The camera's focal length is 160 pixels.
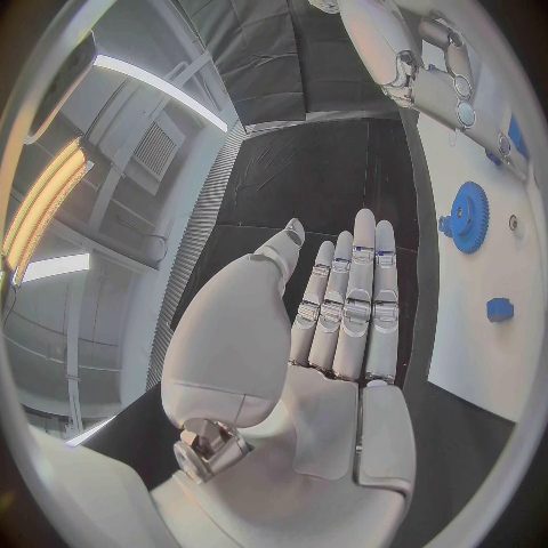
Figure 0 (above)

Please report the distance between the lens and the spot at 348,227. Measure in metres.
0.68
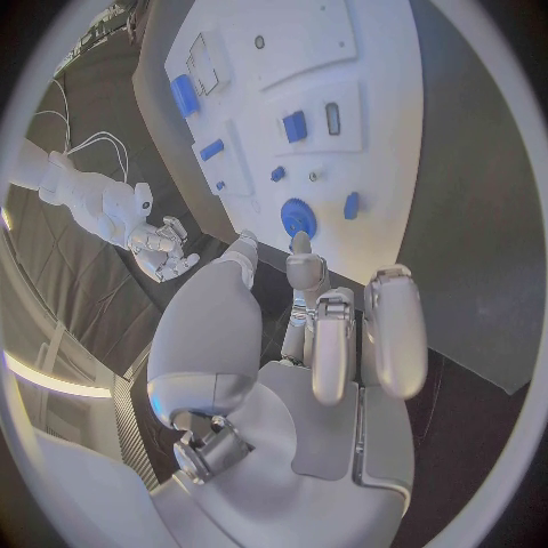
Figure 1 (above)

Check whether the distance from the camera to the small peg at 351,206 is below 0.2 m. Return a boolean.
True
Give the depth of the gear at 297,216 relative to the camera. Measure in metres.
0.21
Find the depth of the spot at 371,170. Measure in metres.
0.12
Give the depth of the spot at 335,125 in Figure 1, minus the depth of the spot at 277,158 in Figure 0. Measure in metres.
-0.89
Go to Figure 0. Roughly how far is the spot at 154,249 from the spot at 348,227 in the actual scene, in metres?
2.13
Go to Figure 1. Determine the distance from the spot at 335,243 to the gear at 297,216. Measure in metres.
0.06
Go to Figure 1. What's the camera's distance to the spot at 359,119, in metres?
0.09
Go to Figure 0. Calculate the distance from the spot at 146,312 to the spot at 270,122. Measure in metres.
2.25
